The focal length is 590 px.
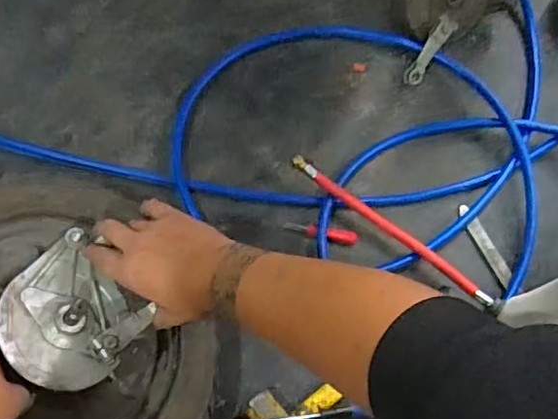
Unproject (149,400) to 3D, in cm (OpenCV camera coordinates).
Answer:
(-14.3, 21.0, 61.4)

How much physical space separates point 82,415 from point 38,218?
220mm

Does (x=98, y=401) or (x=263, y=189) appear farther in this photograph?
(x=263, y=189)

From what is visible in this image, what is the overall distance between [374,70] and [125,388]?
562mm

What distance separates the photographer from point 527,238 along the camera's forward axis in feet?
2.627

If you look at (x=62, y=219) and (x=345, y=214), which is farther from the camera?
(x=345, y=214)

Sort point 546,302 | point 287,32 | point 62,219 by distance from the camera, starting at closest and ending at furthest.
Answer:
point 546,302 → point 62,219 → point 287,32

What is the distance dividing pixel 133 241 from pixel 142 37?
1.415 ft

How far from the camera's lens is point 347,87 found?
2.858ft

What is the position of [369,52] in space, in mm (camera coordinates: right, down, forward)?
(126, -222, 892)

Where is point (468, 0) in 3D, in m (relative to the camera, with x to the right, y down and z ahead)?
(0.254, -0.281, 0.871)

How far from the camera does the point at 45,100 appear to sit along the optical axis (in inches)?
31.83

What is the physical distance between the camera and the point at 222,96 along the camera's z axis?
2.763 feet

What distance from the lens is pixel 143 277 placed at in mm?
499

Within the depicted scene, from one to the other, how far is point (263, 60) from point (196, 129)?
0.144 metres

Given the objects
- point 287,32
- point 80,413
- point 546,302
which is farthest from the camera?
point 287,32

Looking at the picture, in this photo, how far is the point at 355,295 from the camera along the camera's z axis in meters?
0.366

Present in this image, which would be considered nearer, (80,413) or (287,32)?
(80,413)

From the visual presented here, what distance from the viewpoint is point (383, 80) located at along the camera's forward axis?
0.874 metres

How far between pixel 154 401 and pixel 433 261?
0.393 meters

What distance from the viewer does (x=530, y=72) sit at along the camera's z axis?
2.937ft

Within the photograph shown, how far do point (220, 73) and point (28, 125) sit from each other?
0.902 feet

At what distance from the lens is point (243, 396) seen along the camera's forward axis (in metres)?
0.718
